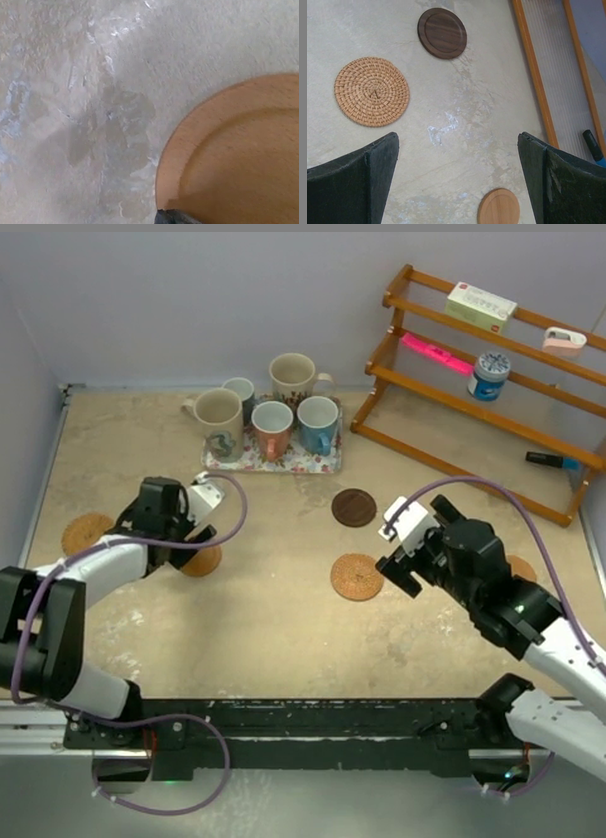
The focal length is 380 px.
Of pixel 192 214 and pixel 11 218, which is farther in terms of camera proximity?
pixel 11 218

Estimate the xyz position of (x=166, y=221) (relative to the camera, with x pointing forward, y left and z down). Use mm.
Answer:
(143, -6, 41)

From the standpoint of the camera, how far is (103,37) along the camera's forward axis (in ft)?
0.523

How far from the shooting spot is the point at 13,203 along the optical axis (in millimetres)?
190

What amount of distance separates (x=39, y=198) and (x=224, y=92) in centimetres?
10.3

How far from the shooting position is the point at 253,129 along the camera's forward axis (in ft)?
0.473

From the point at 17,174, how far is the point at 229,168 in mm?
105

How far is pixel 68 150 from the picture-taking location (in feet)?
0.570

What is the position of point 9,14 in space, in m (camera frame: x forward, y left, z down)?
(0.173, 0.065, -0.046)

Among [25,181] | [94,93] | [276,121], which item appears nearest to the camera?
[276,121]

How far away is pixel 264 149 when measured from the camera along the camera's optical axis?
0.471ft

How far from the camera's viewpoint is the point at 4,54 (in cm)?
17.7

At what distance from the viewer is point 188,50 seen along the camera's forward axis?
0.150 meters

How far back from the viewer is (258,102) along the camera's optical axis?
14.3 centimetres

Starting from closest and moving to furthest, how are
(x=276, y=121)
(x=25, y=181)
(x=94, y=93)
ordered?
(x=276, y=121) < (x=94, y=93) < (x=25, y=181)

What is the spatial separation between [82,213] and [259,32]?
107mm

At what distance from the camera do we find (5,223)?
0.638 feet

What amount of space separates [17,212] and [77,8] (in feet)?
0.356

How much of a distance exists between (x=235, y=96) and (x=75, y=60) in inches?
2.65

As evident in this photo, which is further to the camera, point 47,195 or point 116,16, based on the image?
point 47,195

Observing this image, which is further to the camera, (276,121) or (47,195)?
(47,195)

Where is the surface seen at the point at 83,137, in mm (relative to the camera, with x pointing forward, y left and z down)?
(170, 30, 12)

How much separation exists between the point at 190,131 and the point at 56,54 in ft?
0.221
